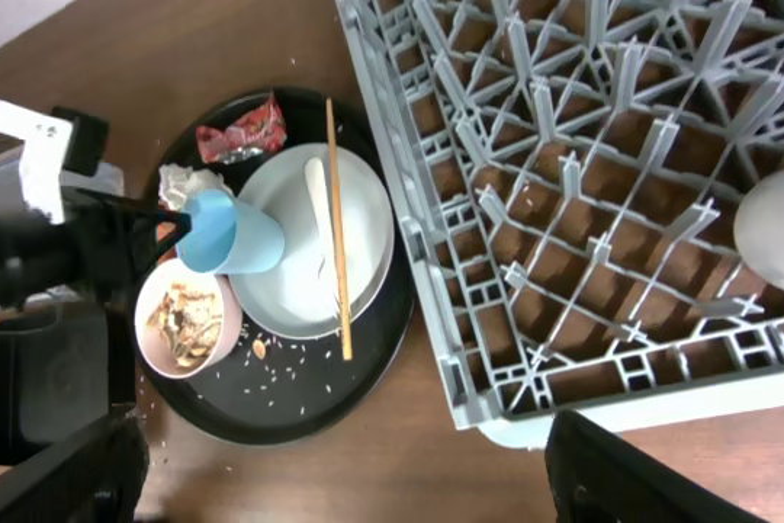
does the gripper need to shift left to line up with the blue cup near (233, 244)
Yes.

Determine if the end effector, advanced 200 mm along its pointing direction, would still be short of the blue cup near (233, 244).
Yes.

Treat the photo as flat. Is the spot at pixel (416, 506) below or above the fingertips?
Below.

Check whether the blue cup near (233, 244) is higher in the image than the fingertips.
Yes.

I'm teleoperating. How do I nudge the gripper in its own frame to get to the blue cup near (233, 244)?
98 mm to the left, 92 mm down, 318 mm forward.

